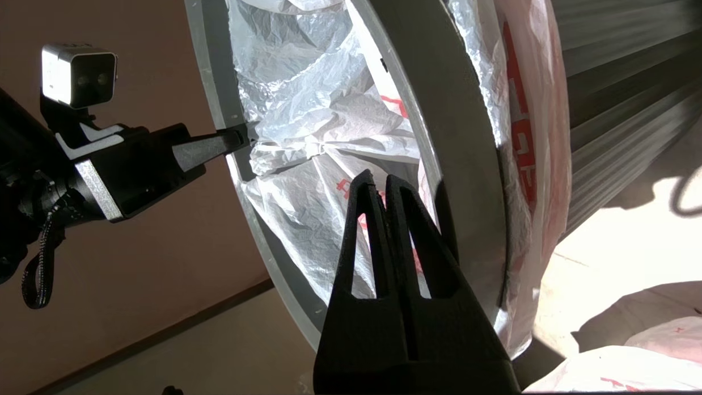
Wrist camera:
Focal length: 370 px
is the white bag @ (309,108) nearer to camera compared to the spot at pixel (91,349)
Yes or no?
yes
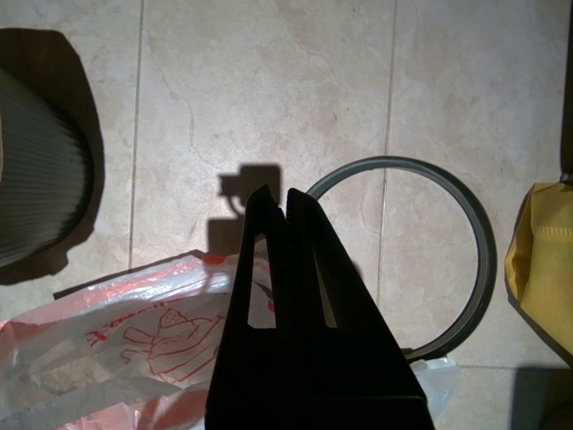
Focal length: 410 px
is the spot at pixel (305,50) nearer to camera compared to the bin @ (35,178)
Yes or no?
no
